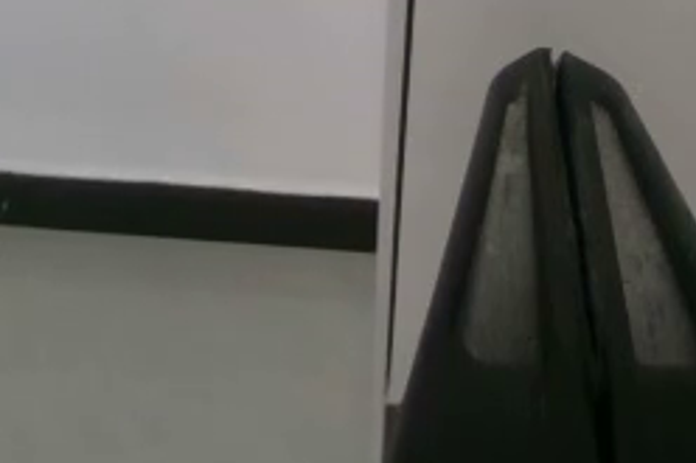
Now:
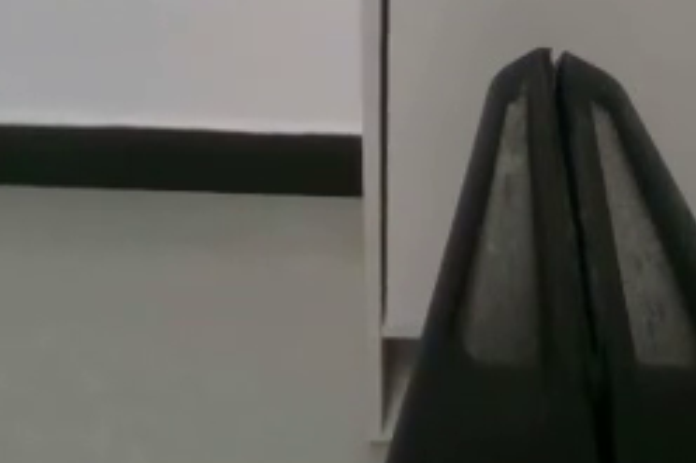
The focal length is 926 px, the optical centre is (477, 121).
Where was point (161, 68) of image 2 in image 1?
[192, 134]
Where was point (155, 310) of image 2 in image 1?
[178, 355]
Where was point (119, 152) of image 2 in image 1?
[149, 206]
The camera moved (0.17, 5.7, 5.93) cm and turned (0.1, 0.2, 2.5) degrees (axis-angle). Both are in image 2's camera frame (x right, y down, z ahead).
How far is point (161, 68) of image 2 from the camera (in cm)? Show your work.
Same point in image 1: (192, 134)
Lens distortion: small
Without the rotation = (192, 134) rotated by (-0.1, -0.2, -2.5) degrees = (189, 148)
Disparity in y = 148 − 68 = 80 px
Pixels from centre = 148 − 121 = 27 px
Depth = (focal length × move down − pixels from centre × move ahead) / disparity = (926 × 5.7 − 27 × 5.93) / 80 = (5278.2 − 160.11) / 80 = 5118.09 / 80 = 64.0 cm
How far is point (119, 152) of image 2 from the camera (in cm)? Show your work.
Same point in image 1: (149, 206)
Lens distortion: small
Without the rotation = (149, 206) rotated by (-0.1, -0.2, -2.5) degrees = (149, 222)
Disparity in y = 222 − 152 = 70 px
Pixels from centre = 222 − 121 = 101 px
Depth = (focal length × move down − pixels from centre × move ahead) / disparity = (926 × 5.7 − 101 × 5.93) / 70 = (5278.2 − 598.93) / 70 = 4679.27 / 70 = 66.8 cm
